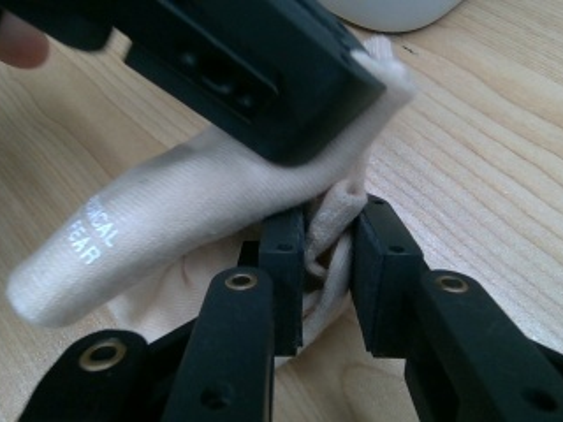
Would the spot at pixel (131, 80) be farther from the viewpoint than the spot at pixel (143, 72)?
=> Yes.
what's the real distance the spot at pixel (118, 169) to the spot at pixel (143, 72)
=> 82 mm.
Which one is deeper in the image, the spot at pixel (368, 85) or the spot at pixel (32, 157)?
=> The spot at pixel (32, 157).
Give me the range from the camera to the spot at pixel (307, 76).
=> 63 mm.
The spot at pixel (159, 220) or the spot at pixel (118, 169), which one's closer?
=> The spot at pixel (159, 220).
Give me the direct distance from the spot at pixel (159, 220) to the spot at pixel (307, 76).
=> 39 mm.
